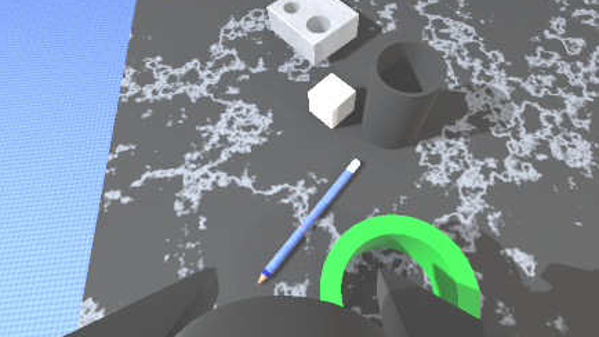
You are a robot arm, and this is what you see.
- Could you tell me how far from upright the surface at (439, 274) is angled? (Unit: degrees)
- 0 degrees.
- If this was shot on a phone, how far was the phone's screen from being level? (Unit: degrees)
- 26 degrees.
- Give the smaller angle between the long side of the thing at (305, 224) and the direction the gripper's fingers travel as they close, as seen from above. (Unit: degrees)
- 52 degrees.
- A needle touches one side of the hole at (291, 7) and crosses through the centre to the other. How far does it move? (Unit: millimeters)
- 18 millimetres.
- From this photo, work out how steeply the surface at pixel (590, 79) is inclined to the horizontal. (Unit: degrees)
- 0 degrees.
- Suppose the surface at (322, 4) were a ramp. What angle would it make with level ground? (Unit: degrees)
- 0 degrees.
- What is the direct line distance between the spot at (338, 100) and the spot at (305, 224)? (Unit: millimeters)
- 116 millimetres.
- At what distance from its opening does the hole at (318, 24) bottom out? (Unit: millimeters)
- 17 millimetres.
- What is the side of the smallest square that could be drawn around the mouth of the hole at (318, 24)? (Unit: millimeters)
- 26 millimetres.
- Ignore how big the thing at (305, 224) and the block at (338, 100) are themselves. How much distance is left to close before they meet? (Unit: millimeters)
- 41 millimetres.
